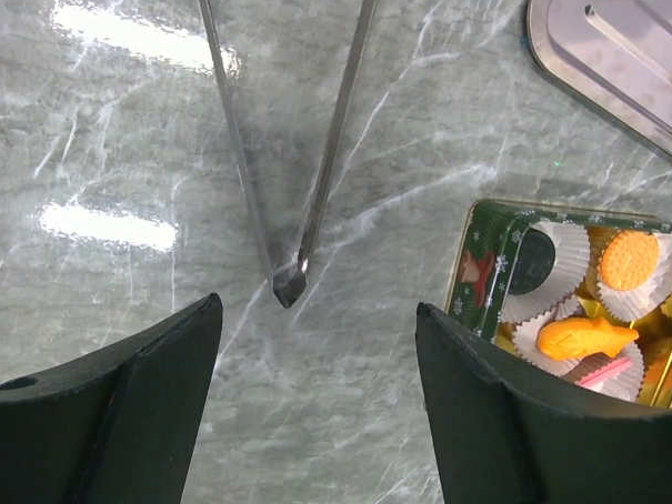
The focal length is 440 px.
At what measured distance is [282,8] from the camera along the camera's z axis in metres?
0.221

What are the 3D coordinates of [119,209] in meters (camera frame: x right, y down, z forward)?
(-0.116, -0.023, 0.231)

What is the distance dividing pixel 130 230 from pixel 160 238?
0.016m

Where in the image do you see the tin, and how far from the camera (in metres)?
(480, 279), 0.269 metres

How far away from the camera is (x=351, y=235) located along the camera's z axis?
0.884 feet

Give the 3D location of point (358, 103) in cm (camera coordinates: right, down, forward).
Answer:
(1.3, -8.3, 24.5)

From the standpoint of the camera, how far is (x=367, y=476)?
33.6cm

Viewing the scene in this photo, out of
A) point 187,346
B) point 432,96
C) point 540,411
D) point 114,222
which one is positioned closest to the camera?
point 540,411

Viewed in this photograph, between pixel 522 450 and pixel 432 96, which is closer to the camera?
pixel 522 450

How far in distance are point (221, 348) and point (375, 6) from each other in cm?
21.6

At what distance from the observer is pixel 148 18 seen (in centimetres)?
20.8

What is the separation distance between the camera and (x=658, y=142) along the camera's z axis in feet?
0.967

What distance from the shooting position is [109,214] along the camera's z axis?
9.10 inches

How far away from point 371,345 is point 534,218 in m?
0.133

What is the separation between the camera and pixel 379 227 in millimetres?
272

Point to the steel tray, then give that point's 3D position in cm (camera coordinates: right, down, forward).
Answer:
(625,56), at (18.5, -12.5, 27.7)

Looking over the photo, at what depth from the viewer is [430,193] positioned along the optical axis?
274mm

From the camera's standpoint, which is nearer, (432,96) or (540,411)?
(540,411)

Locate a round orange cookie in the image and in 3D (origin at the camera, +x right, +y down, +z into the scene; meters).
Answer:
[629,258], at (0.209, 0.004, 0.308)

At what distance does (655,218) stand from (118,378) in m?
0.375
